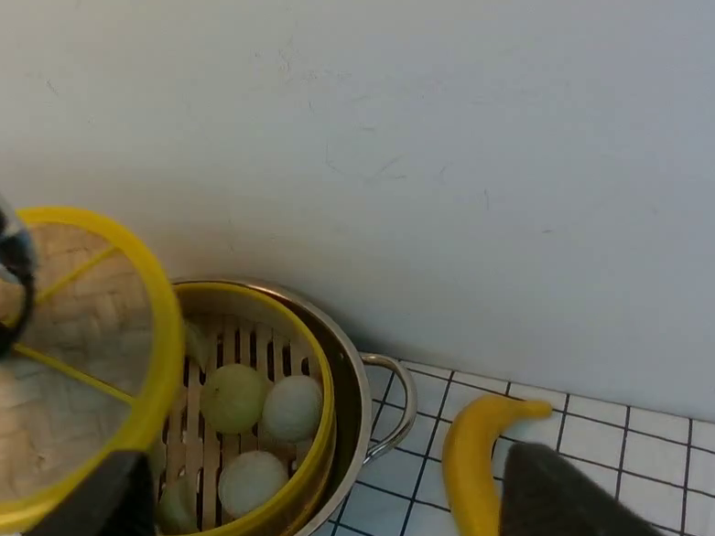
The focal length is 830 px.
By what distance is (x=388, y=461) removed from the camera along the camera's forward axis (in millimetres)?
662

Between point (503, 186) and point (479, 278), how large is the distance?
0.093 meters

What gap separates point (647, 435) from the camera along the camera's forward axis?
68.3 cm

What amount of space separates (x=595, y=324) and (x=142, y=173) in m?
0.377

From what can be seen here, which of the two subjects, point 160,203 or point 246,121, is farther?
point 160,203

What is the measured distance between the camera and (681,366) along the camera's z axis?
663mm

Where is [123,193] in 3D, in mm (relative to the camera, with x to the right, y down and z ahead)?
(-197, -63, 687)

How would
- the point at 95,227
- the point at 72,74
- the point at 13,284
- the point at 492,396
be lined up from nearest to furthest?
the point at 13,284
the point at 95,227
the point at 72,74
the point at 492,396

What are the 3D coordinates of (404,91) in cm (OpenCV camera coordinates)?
(3.0, -11.6, 55.2)

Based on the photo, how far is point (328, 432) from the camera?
58.0 centimetres

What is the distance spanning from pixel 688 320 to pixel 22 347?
0.469 metres

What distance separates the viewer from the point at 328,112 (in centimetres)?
57.9

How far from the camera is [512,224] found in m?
0.607

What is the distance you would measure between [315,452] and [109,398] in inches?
5.89

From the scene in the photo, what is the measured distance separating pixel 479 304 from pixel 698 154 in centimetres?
20.3

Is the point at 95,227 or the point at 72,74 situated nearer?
the point at 95,227

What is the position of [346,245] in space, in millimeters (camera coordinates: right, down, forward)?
(-9, -18, 664)

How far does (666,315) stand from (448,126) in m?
0.221

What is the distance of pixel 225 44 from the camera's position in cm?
56.1

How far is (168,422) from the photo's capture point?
2.057 feet

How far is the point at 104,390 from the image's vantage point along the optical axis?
49.4 centimetres

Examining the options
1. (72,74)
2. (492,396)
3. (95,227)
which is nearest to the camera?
(95,227)

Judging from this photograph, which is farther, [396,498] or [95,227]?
[396,498]
